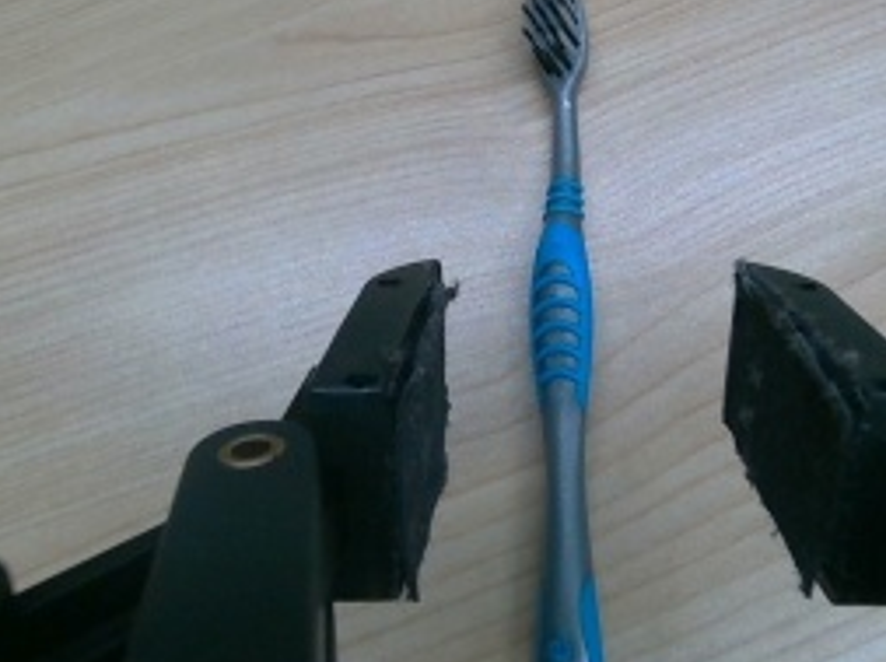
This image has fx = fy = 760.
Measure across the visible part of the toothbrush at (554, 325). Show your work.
Actual size ≈ 1.1 cm
Opposite edges: (533, 326), (589, 325)
Size in pixels = √((589 - 533)² + (326 - 325)²) = 56 px
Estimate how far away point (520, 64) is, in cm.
18.4
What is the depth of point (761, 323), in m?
0.094
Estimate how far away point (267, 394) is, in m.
0.159
